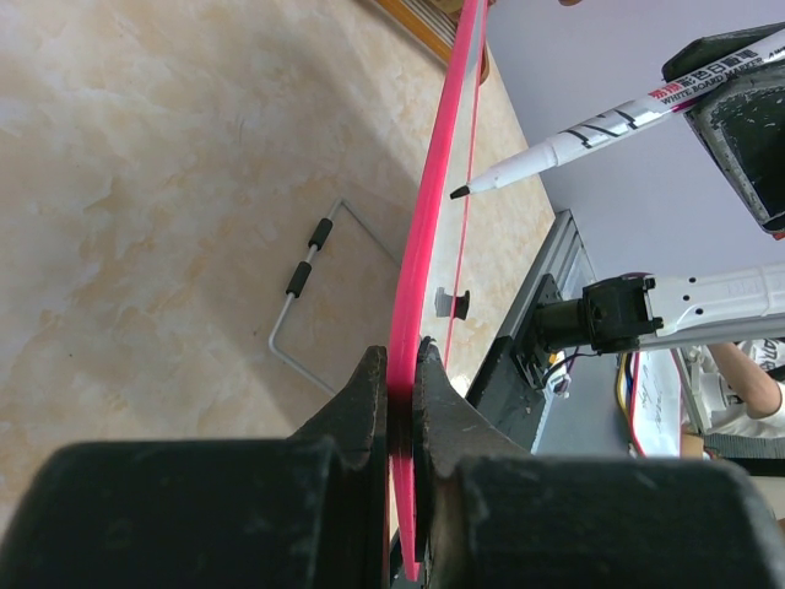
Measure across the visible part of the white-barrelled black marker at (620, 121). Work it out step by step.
Actual span: about 1.0 cm
Edge pixels: (614, 107), (627, 135)
Apparent span = sqrt((627 - 614)^2 + (135 - 107)^2) = 31 px
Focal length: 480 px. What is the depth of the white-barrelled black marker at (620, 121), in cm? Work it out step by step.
Distance from the camera = focal length * actual span / apparent span = 480 * 1.0 / 31 = 15.5 cm
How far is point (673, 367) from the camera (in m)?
1.206
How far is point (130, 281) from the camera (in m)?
0.251
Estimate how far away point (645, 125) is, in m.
0.155
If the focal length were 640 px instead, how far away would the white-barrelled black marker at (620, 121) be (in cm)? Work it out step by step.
Distance from the camera = focal length * actual span / apparent span = 640 * 1.0 / 31 = 20.6 cm
